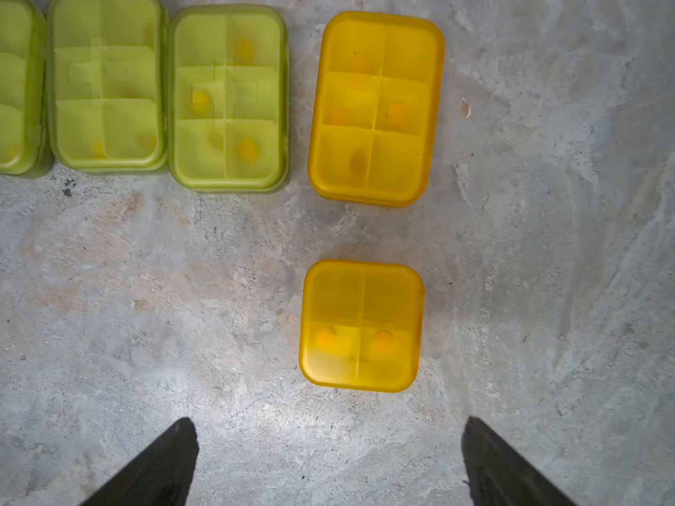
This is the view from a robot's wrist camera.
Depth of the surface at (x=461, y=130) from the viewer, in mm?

193 millimeters

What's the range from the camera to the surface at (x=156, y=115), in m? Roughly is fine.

0.17 meters

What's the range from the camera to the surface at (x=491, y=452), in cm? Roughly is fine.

8 centimeters

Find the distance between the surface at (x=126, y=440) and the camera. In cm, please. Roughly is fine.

18 centimeters

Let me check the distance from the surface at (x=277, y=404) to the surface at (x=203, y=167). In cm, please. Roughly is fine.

15 centimeters

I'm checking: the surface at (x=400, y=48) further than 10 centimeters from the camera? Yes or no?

yes

